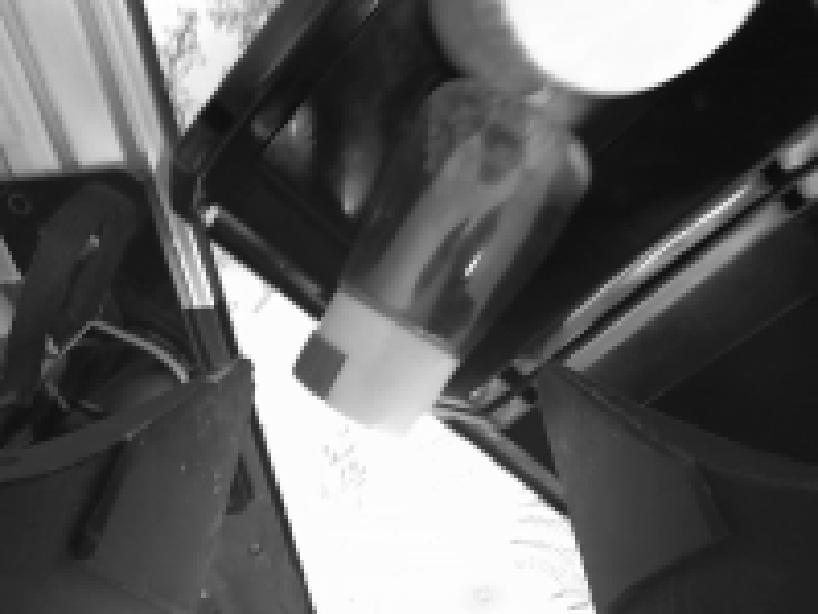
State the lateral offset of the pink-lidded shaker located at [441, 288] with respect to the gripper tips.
right 1.4cm
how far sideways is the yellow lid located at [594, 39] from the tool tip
right 3.6cm
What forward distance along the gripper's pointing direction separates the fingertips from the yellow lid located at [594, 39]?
1.2cm
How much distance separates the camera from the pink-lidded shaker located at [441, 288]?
15.1cm
